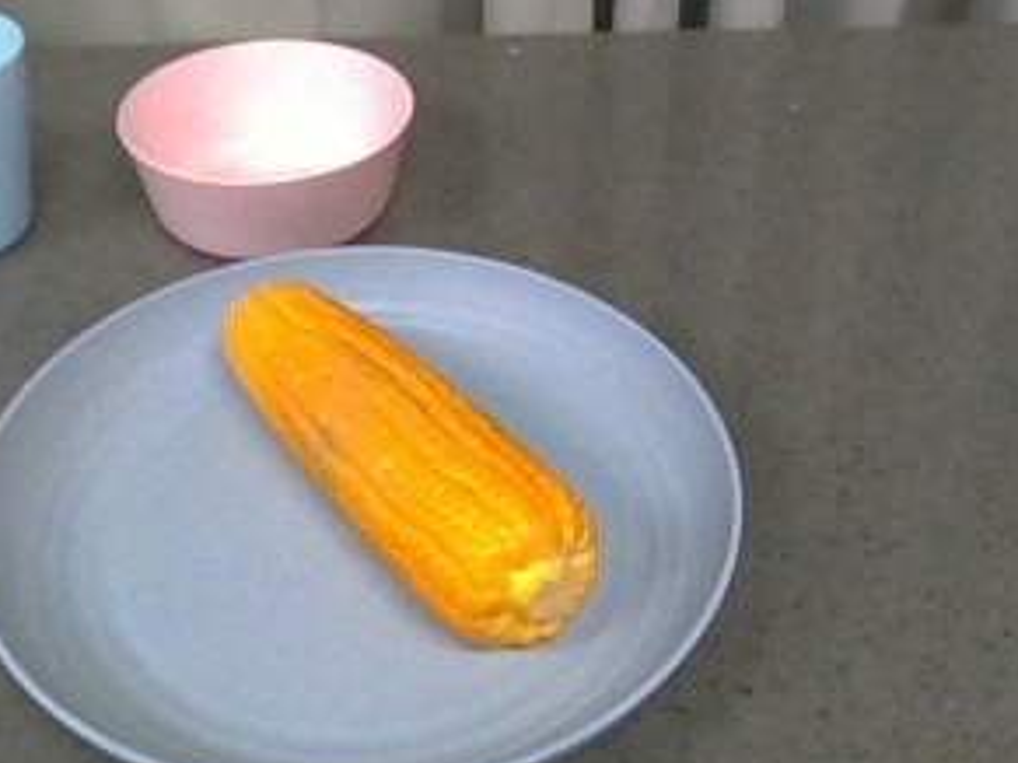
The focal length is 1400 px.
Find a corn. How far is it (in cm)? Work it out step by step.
Location: (442, 491)
Edges: (347, 516), (466, 397)
Size in pixels = sqrt((466 - 347)**2 + (516 - 397)**2) = 168 px
Actual size ~ 4.8 cm
Distance from the camera = focal length * actual size / size in pixels = 1400 * 4.8 / 168 = 40.0 cm
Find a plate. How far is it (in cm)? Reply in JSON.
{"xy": [180, 596], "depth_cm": 39.9}
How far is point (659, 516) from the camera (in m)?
0.415
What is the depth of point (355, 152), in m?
0.600
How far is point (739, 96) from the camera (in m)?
0.675
